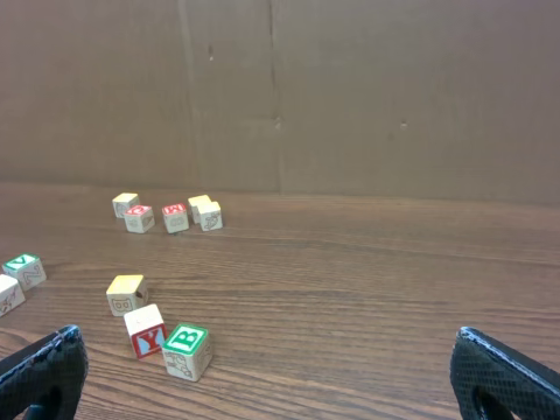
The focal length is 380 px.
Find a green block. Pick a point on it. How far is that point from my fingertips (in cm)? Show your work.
Where the fingertips would meet: pixel (265, 347), depth ≈ 9.5 cm
Green block: pixel (184, 340), depth ≈ 31.6 cm
Forward = object depth - fingertip depth = 31.6 - 9.5 = 22.1 cm
Right of the fingertips ≈ -6.8 cm
Down from the fingertips ≈ 7.5 cm
Straight-line distance = sqrt(forward^2 + right^2 + down^2) = sqrt(22.1^2 + (-6.8)^2 + 7.5^2) = 24.3 cm
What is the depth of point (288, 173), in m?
0.635
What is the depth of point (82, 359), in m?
0.094
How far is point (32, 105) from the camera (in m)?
0.725
